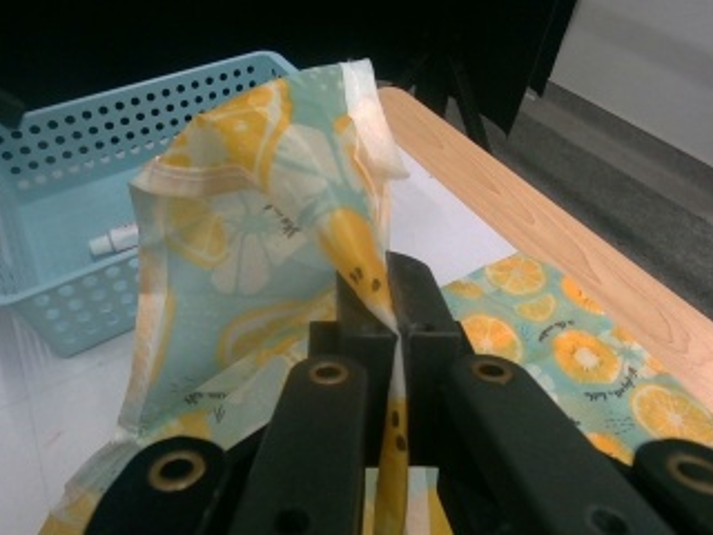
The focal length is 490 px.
What's the distance to the spot at pixel (674, 248) from the camera position in centimeters? 131.9
Does this frame include the basket? yes
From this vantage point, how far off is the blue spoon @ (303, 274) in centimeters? not in frame
